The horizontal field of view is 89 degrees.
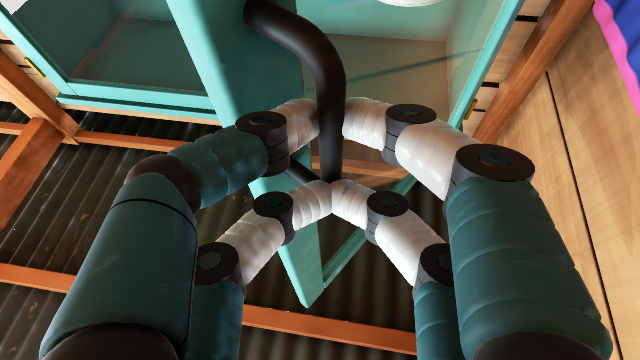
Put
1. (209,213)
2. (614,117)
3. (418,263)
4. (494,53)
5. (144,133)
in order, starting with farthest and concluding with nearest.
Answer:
1. (144,133)
2. (209,213)
3. (614,117)
4. (494,53)
5. (418,263)

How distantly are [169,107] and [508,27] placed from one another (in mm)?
668

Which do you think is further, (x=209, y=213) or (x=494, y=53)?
(x=209, y=213)

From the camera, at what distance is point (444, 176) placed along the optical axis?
8.4 centimetres

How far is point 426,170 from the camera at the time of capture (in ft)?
0.295

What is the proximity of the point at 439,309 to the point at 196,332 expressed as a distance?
2.49 inches

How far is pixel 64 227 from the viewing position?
4.272 ft

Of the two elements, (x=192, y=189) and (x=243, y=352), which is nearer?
(x=192, y=189)

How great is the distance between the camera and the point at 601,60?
1.956 ft

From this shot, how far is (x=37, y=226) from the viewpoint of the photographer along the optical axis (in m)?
1.295

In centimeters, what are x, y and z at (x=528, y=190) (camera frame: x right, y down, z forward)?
(4.4, 0.2, 6.9)

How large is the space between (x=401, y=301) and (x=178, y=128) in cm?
119.8

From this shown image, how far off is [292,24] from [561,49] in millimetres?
869

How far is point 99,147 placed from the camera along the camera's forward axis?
1471 millimetres

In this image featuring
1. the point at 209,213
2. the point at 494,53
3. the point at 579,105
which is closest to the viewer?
the point at 494,53

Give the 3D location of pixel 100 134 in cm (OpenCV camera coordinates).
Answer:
(-94.6, -19.6, 141.4)

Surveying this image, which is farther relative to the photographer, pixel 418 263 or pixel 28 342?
pixel 28 342

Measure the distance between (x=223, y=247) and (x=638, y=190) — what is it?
62.7 cm

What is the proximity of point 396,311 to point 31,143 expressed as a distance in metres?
1.489

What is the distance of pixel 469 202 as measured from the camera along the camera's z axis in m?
0.069

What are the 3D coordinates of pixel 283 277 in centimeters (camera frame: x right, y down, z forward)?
(-12.9, 34.6, 116.3)

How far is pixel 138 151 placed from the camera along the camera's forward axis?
1465 millimetres

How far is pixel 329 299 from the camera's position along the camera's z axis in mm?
1118
